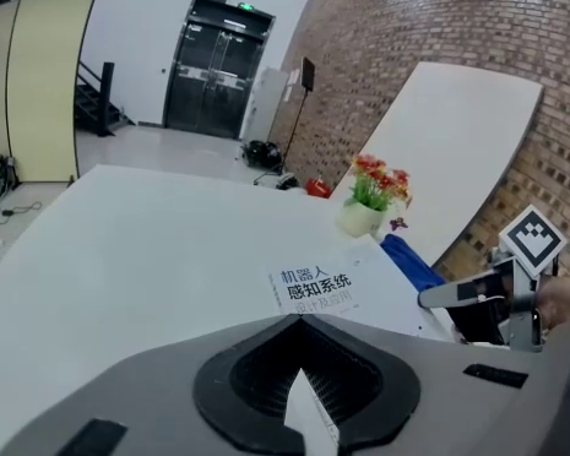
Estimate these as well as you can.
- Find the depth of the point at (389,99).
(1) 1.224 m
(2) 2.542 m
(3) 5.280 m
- (1) 1.224 m
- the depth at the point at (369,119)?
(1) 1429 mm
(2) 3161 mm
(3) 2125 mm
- (1) 1429 mm
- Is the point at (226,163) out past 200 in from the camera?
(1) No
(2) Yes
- (1) No
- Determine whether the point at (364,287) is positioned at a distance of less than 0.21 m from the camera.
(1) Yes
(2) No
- (2) No
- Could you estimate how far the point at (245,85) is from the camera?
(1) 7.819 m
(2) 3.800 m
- (2) 3.800 m
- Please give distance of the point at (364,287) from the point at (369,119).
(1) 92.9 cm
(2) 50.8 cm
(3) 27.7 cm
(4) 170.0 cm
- (4) 170.0 cm
